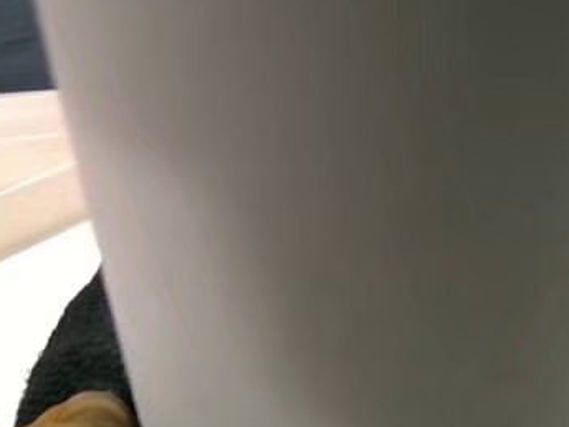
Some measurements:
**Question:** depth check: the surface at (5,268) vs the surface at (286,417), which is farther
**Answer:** surface at (5,268)

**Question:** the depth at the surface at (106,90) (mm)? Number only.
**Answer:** 53

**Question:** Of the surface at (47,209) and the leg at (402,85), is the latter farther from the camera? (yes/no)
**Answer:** no

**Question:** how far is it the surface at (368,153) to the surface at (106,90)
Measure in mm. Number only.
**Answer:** 22

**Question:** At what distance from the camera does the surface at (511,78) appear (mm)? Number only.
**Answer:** 44

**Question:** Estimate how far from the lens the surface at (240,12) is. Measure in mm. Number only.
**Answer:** 45

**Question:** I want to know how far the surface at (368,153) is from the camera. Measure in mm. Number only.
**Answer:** 48

